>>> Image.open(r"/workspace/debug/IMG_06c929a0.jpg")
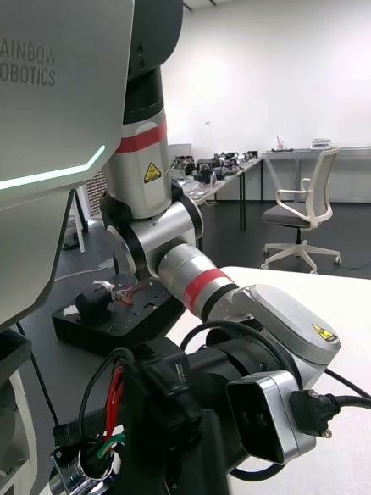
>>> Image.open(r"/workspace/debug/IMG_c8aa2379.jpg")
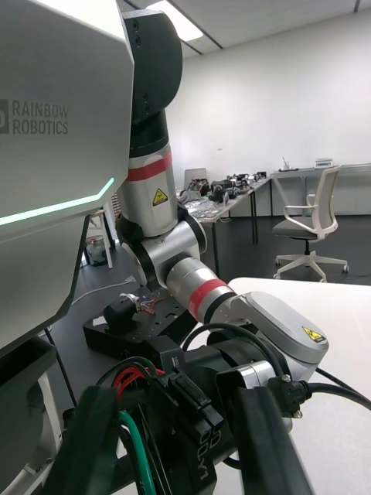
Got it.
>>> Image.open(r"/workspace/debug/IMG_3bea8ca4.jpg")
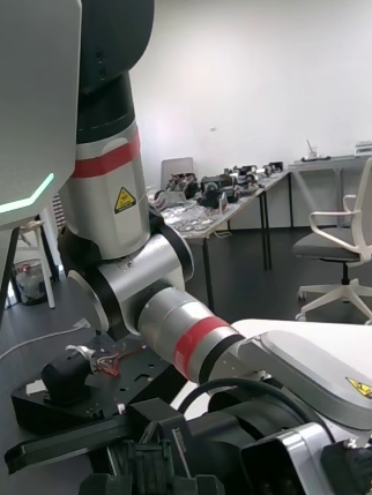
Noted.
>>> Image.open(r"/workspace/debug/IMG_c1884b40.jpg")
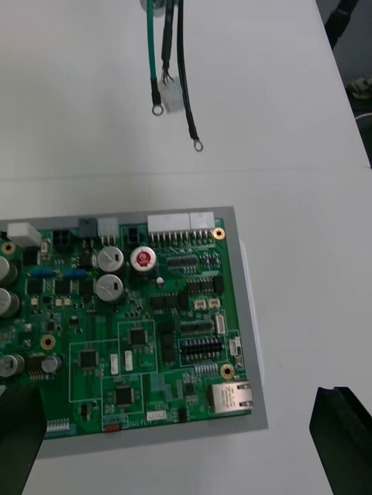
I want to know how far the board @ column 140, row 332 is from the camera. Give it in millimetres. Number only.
209
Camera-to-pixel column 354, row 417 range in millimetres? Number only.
80
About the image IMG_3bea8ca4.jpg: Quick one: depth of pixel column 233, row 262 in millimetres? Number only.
4119
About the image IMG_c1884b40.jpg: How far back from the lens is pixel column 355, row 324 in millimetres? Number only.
368
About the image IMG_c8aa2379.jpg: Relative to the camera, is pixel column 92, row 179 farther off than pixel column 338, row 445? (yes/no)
No
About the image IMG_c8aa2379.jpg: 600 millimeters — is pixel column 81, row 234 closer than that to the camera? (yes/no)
Yes
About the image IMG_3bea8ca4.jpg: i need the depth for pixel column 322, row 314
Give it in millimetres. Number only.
2904
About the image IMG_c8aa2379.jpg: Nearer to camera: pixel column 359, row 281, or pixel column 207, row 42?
pixel column 359, row 281
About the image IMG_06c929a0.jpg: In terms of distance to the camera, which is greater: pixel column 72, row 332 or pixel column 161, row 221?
pixel column 72, row 332
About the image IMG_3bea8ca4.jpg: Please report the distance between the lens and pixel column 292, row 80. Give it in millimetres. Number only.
4562
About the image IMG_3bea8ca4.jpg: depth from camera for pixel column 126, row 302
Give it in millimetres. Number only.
465
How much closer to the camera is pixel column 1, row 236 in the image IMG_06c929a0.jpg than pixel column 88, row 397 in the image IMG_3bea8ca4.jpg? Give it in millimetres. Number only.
1657
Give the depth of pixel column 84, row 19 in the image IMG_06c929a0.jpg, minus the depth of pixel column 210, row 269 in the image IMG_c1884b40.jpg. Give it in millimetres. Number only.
-53
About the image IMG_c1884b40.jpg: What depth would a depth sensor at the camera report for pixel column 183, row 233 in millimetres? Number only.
227
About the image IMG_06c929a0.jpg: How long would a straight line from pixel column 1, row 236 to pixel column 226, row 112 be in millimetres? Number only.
4888
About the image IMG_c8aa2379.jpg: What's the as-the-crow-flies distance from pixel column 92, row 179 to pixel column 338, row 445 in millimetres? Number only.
540
